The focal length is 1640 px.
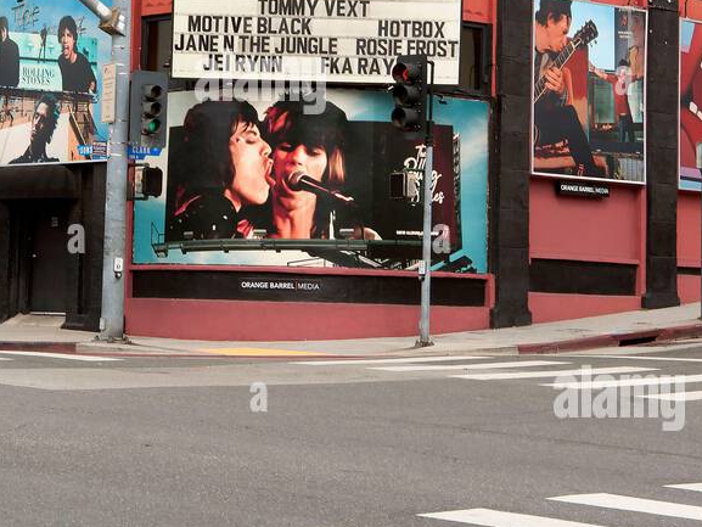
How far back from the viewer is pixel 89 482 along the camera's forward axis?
36.9 feet

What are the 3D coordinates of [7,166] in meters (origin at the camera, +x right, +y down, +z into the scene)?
(-6.48, -1.83, 30.73)

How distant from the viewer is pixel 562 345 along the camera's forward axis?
89.2 feet

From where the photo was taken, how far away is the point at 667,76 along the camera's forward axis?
32157 mm

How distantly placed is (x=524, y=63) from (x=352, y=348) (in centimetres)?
684

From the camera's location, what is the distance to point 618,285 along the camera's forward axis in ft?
104

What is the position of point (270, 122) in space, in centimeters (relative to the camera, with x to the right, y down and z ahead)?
(-139, -244, 2832)

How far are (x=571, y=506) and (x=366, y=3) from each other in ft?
59.6

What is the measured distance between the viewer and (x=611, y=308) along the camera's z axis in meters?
31.6

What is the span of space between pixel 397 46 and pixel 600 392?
1071 cm

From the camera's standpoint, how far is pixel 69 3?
1175 inches

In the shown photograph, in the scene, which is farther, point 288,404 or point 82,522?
point 288,404

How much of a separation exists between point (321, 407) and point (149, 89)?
10148 millimetres

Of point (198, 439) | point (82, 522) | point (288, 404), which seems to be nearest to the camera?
point (82, 522)

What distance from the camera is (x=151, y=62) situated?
96.2 feet

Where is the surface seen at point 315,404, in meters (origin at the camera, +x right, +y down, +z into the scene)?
(-0.36, 1.44, 16.93)

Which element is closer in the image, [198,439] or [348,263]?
[198,439]

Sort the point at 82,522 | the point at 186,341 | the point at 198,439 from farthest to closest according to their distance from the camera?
1. the point at 186,341
2. the point at 198,439
3. the point at 82,522

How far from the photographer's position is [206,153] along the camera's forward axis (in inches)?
1122

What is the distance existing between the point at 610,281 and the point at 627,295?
0.49 meters

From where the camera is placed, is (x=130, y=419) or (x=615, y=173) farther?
(x=615, y=173)

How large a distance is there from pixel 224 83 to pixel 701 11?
34.6ft

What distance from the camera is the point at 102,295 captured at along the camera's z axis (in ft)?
90.4
